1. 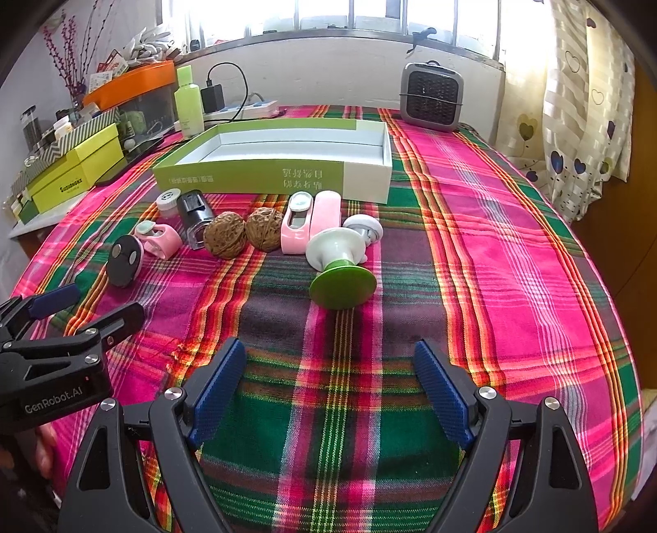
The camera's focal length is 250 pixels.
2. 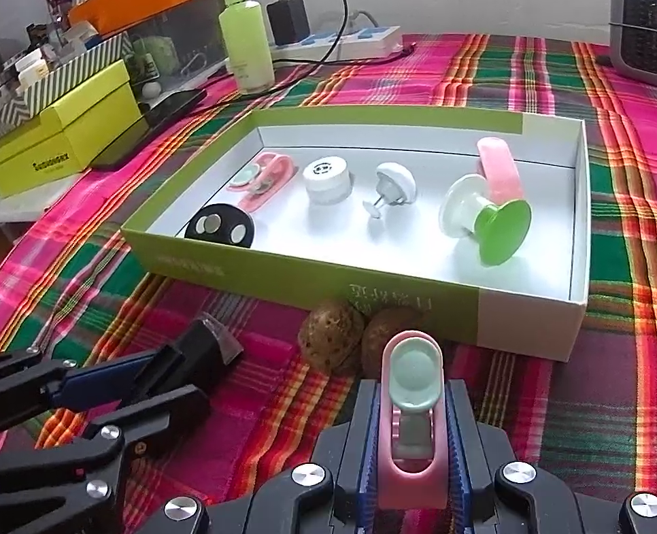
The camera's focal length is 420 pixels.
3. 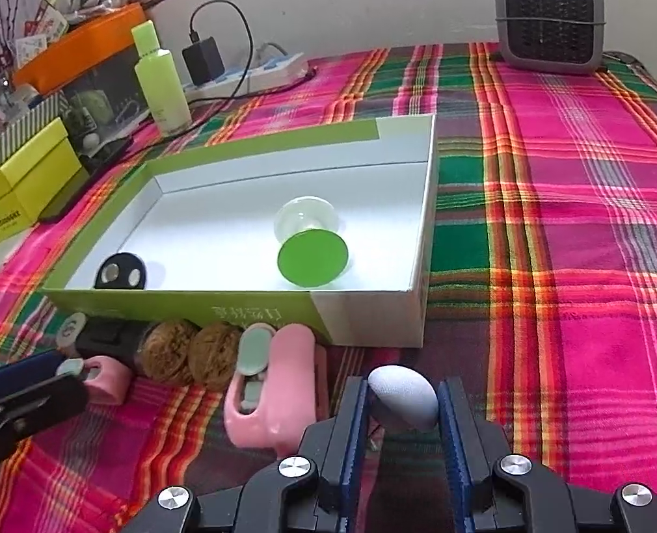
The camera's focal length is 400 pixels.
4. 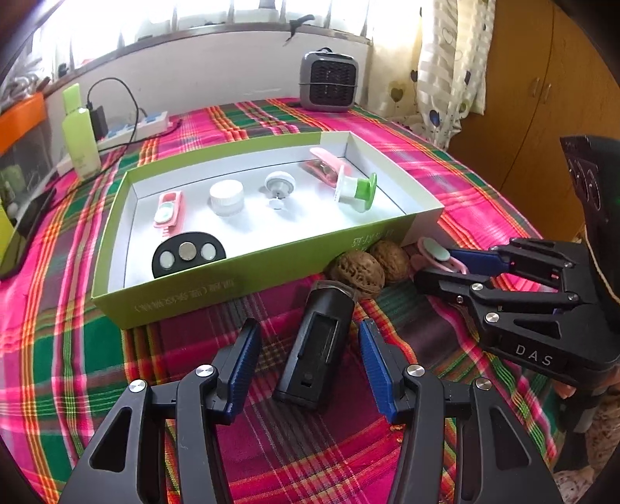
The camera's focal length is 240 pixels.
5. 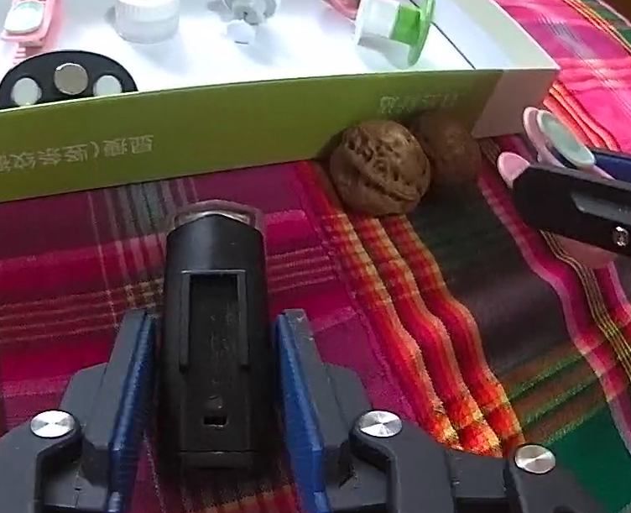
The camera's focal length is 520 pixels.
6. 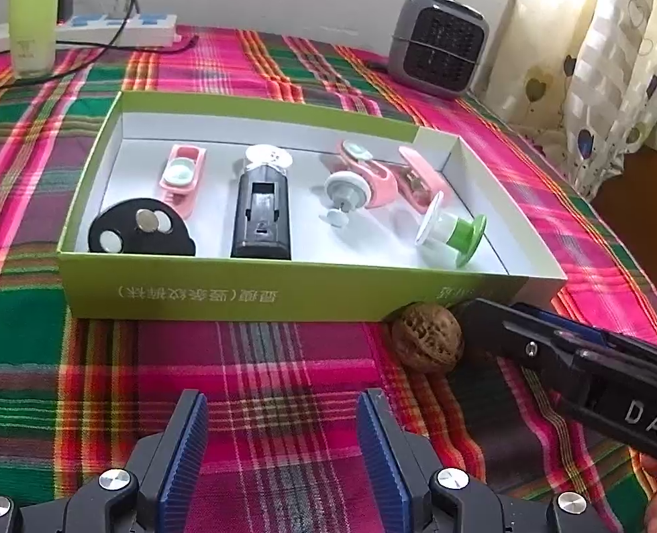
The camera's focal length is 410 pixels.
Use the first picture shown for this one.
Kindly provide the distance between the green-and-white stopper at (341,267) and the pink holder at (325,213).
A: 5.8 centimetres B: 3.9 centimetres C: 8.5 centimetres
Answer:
A
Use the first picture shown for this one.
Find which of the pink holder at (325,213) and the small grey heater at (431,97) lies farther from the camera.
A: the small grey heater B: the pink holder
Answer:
A
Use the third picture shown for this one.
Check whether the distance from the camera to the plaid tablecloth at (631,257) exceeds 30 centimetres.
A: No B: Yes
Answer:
A
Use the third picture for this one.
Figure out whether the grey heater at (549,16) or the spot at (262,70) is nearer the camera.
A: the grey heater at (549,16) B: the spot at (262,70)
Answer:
A
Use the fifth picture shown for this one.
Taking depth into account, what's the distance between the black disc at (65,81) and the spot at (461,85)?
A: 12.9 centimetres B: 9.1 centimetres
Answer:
A
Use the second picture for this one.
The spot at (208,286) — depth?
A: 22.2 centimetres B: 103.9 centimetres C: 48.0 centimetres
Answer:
A
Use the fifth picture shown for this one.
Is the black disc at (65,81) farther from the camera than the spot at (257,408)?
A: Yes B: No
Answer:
A
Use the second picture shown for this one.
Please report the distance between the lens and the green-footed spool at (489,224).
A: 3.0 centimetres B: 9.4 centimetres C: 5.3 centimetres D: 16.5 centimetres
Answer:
D
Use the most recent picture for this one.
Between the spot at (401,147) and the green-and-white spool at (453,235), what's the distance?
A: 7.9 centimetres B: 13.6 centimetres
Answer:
A
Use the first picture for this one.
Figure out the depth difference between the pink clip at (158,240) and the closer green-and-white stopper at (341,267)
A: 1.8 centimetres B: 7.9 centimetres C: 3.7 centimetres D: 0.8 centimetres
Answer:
C
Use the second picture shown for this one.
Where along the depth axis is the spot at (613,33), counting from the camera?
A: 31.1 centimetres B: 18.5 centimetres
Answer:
A
